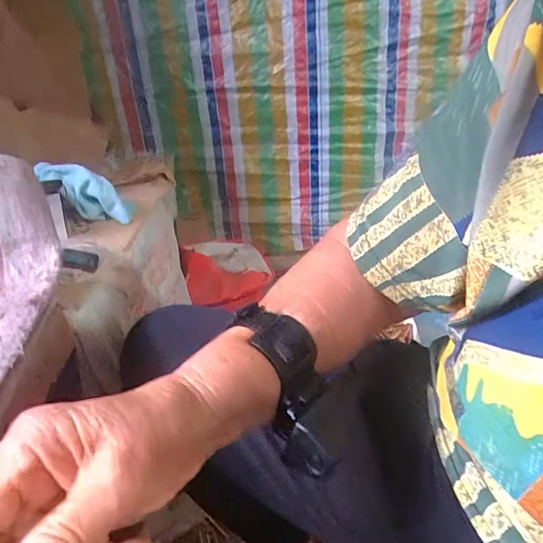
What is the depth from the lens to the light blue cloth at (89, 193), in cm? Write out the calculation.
Opposite edges: (34, 166), (131, 219)
Actual size parallel to the image plane ≈ 17.7 cm
Size in the image = √((131 - 34)² + (219 - 166)²) = 111 px
Focal length ≈ 430 px
Depth = focal length × actual size / size in the image = 430 × 17.7 / 111 = 68.6 cm
